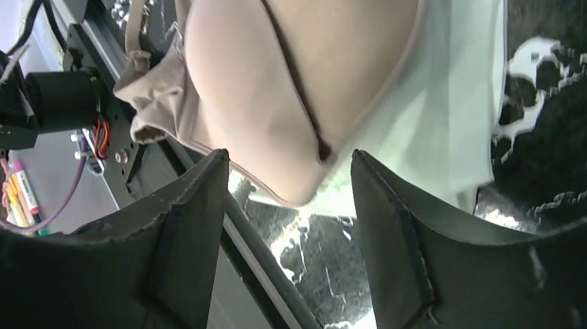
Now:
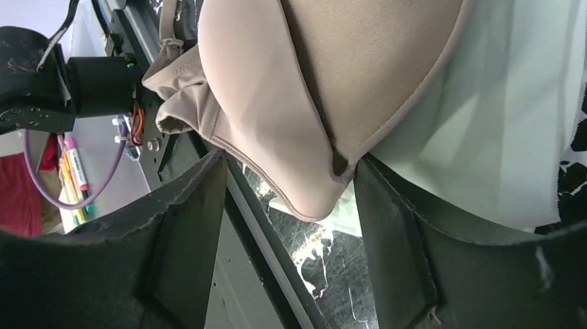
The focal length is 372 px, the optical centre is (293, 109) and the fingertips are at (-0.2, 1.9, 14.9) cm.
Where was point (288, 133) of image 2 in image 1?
[280, 128]
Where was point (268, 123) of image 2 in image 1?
[262, 121]
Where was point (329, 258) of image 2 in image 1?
[306, 244]
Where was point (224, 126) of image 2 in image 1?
[202, 131]
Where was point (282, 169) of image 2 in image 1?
[271, 162]
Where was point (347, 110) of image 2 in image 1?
[330, 105]
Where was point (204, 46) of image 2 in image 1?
[191, 54]
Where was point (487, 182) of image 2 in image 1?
[438, 159]
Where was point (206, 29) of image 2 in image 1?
[192, 39]
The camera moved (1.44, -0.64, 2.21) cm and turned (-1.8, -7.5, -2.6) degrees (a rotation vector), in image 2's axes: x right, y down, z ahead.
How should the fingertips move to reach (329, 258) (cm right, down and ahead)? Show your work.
Match in image 1: (306, 244)
Lens distortion: small
Corrected for the turn = (306, 244) rotated by (1.8, 7.5, 2.6) degrees = (349, 234)
Disparity in y = 234 - 258 = -24 px
Pixels from centre = 234 - 109 = 125 px
Depth = (focal length · move down - pixels from centre · move ahead) / disparity = (372 · (-0.64) - 125 · 2.21) / (-24) = (-238.08 - 276.25) / (-24) = -514.33 / (-24) = 21.4 cm
Right of the camera = (x - centre x) · depth / focal length = (329 - 293) · 21.4 / 372 = 2.1 cm
Down from the camera = (y - centre y) · depth / focal length = (258 - 109) · 21.4 / 372 = 8.6 cm
Offset = (right, down, depth) - fingertips = (2.1, 8.6, 21.4) - (-0.2, 1.9, 14.9) = (2.3, 6.7, 6.5) cm
Between the fingers? no
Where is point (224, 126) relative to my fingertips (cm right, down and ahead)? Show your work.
Match in image 1: (202, 131)
Lens distortion: small
Corrected for the turn = (202, 131) rotated by (1.8, 7.5, 2.6) degrees = (252, 116)
Disparity in x = 252 - 224 = 28 px
Pixels from centre = 252 - 293 = -41 px
Depth = (focal length · move right - pixels from centre · move ahead) / disparity = (372 · 1.44 - (-41) · 2.21) / 28 = (535.68 - (-90.61)) / 28 = 626.29 / 28 = 22.4 cm
Right of the camera = (x - centre x) · depth / focal length = (224 - 293) · 22.4 / 372 = -4.2 cm
Down from the camera = (y - centre y) · depth / focal length = (126 - 109) · 22.4 / 372 = 1.0 cm
Offset = (right, down, depth) - fingertips = (-4.2, 1.0, 22.4) - (-0.2, 1.9, 14.9) = (-4.0, -0.9, 7.5) cm
Between the fingers? no
